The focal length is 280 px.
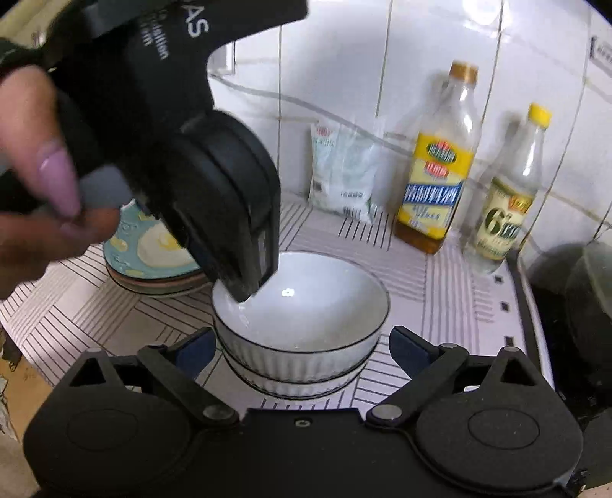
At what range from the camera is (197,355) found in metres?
0.110

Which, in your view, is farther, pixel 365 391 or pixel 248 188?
pixel 365 391

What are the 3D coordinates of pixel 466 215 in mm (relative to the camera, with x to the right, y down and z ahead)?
(261, -80, 398)

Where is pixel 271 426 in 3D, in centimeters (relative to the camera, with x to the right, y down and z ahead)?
(-0.7, 3.4, 5.4)

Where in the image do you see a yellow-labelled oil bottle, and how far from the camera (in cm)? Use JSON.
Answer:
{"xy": [436, 180], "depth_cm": 30.9}

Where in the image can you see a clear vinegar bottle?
[505, 207]

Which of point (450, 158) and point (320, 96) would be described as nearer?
point (450, 158)

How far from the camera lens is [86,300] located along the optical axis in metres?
0.281

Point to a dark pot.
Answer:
[573,291]

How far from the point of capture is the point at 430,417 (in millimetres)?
52

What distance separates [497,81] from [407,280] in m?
0.305

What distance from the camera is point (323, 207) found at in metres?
0.422

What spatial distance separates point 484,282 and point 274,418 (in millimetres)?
384

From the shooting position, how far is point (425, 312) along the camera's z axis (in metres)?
0.299

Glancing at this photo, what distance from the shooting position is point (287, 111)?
39.3cm

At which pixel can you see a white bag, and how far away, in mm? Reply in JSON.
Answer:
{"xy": [344, 172], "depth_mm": 373}

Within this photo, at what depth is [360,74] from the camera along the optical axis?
322 millimetres

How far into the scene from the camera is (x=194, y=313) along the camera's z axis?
28.3cm

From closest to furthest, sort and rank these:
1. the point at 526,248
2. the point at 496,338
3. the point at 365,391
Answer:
1. the point at 365,391
2. the point at 496,338
3. the point at 526,248

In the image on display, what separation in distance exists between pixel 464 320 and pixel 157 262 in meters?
0.363

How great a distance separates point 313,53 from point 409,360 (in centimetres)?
39.7
